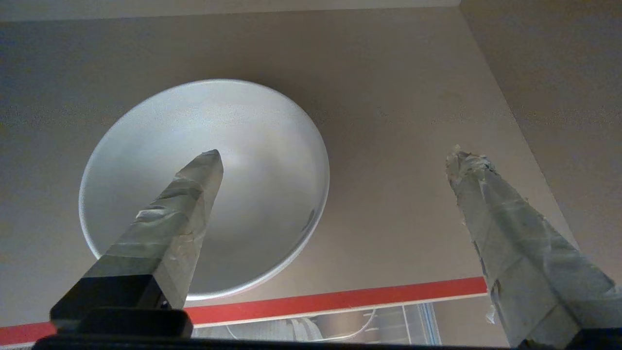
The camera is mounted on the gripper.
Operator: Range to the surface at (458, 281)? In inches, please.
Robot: 7.5
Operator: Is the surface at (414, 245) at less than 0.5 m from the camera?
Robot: yes
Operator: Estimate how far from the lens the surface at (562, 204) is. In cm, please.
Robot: 20.1
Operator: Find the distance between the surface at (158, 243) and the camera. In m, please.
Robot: 0.079
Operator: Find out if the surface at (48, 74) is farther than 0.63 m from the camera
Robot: no
